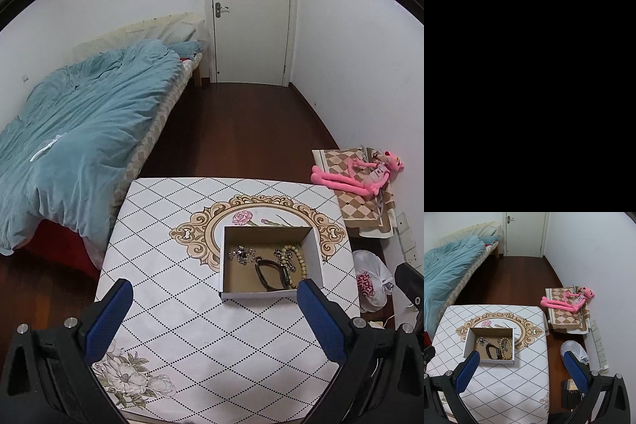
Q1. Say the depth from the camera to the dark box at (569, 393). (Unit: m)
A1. 0.604 m

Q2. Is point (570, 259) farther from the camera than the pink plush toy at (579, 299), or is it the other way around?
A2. point (570, 259)

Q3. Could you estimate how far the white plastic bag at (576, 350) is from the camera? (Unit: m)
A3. 0.723 m

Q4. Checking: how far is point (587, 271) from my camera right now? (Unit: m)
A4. 0.757 m

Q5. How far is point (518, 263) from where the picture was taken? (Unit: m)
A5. 1.821 m

